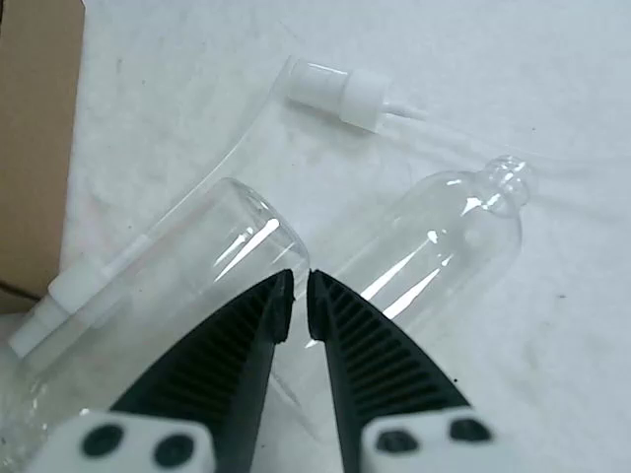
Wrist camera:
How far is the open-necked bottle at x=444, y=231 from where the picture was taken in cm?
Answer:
~20.0 centimeters
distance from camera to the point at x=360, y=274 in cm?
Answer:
~19.4 centimeters
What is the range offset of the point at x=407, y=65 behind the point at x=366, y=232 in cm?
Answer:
~3.2 centimeters
